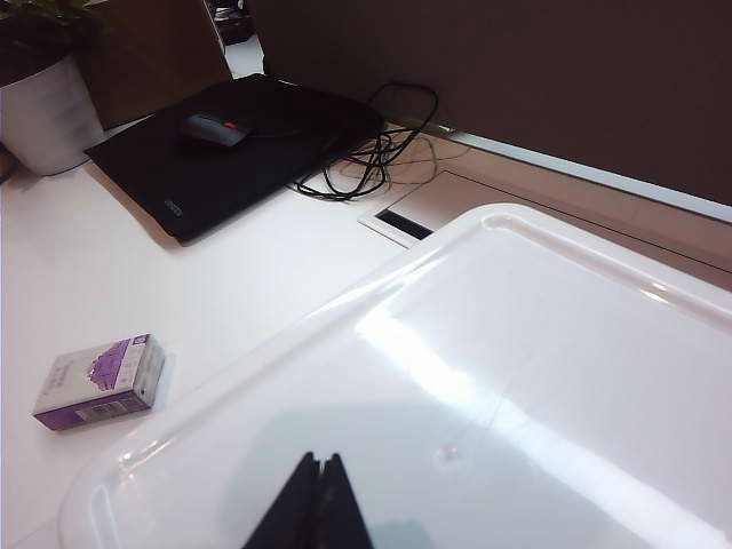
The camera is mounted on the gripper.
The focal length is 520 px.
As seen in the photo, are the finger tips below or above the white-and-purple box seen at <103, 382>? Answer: In the photo, the finger tips are below the white-and-purple box seen at <103, 382>.
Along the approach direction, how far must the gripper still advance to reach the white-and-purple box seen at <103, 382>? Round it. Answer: Approx. 8 in.
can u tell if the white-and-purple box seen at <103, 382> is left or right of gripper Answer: Left for the white-and-purple box seen at <103, 382>.
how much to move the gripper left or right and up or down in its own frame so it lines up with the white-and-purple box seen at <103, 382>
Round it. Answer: Shift 7 in to the left and 7 in down.
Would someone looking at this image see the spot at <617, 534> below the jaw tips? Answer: Yes.
